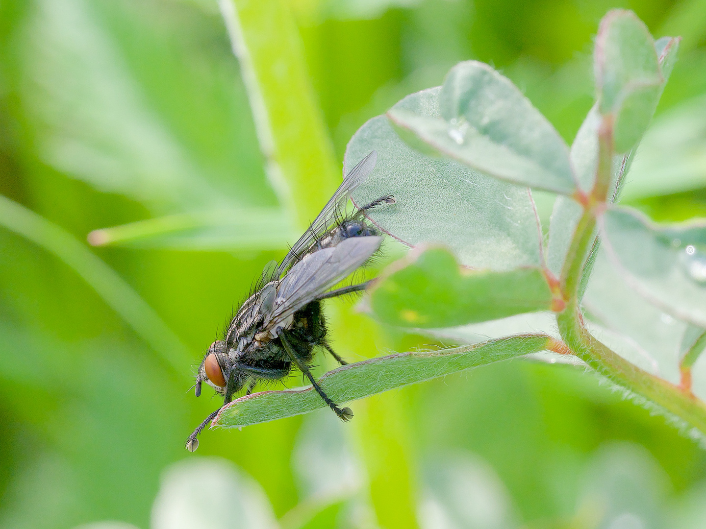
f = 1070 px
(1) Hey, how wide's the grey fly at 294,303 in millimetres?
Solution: Roughly 5 millimeters
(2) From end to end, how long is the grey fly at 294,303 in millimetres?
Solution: Roughly 14 millimeters
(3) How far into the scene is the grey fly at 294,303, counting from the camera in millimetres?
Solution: Roughly 42 millimeters
